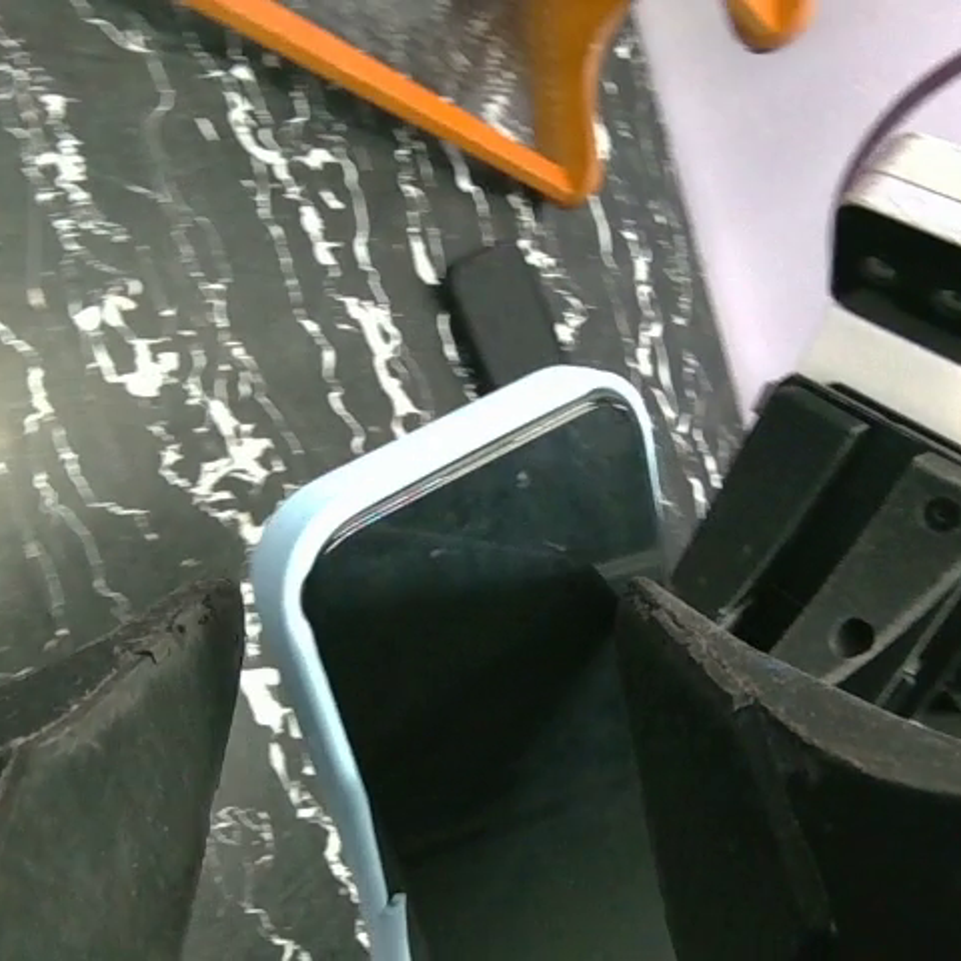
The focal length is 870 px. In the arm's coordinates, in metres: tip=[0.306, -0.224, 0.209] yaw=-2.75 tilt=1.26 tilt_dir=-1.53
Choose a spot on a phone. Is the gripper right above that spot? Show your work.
Phone: at (445, 559)
Going straight down, the gripper lands at: (424, 591)
Error right in the image ~ -0.014 m (as if seen from straight overhead; perspective puts the point's pixel right of the landing spot)
Error up in the image ~ 0.002 m
Image right, in the arm's axes = (cos(yaw), sin(yaw)) = (cos(-2.75), sin(-2.75)) = (-0.924, -0.382)
Image up, in the arm's axes = (-sin(yaw), cos(yaw)) = (0.382, -0.924)
Move = error right * image right + error up * image up = -0.014 * (-0.924, -0.382) + 0.002 * (0.382, -0.924) = (0.014, 0.004) m
New position = tip + move = (0.306, -0.224) + (0.014, 0.004) = (0.320, -0.220) m
Distance to move = sqrt(0.014**2 + 0.004**2) = 0.015 m
Lined up (within 0.02 m)? 0.015 < 0.02, so yes
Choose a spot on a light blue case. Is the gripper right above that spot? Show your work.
Light blue case: at (557, 389)
Going straight down, the gripper lands at: (424, 591)
Error right in the image ~ 0.000 m
Error up in the image ~ 0.029 m
Image right, in the arm's axes = (cos(yaw), sin(yaw)) = (cos(-2.75), sin(-2.75)) = (-0.924, -0.382)
Image up, in the arm's axes = (-sin(yaw), cos(yaw)) = (0.382, -0.924)
Move = error right * image right + error up * image up = 0.000 * (-0.924, -0.382) + 0.029 * (0.382, -0.924) = (0.011, -0.027) m
New position = tip + move = (0.306, -0.224) + (0.011, -0.027) = (0.317, -0.251) m
Distance to move = sqrt(0.011**2 + (-0.027)**2) = 0.029 m
Lined up (within 0.02 m)? 0.029 >= 0.02, so no
